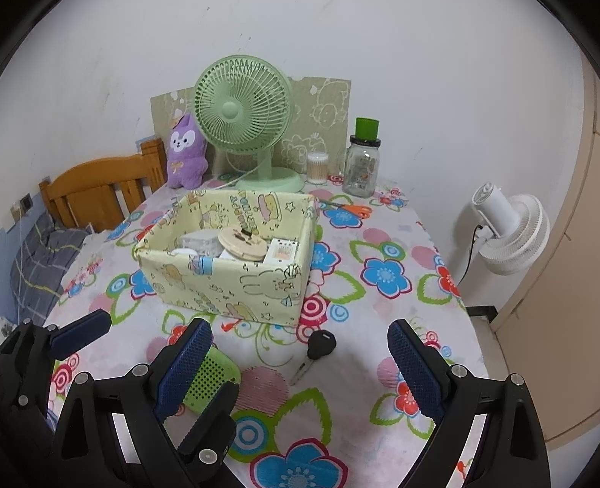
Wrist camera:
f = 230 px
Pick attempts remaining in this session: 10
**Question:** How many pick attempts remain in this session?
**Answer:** 10 pick attempts

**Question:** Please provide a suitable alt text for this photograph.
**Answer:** A green fan, an open box and a key rest on a covered table against a pale wall.

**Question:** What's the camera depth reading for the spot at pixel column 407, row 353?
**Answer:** about 3.4 in

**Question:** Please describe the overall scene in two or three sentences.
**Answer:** A table in a room holds a green fan, a purple plush toy, a glass jar with a green lid, an open box of items and a key. A white fan is visible to the right, and a wooden chair or bed frame stands to the left. Black gripper parts with dark blue pads extend into the foreground.

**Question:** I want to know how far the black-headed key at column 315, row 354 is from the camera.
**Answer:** about 9.2 in

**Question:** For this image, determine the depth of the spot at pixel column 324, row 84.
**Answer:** about 20.0 in

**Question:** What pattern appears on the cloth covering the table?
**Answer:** Colourful flowers with leaves and circles

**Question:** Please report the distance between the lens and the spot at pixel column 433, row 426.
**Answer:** about 6.1 in

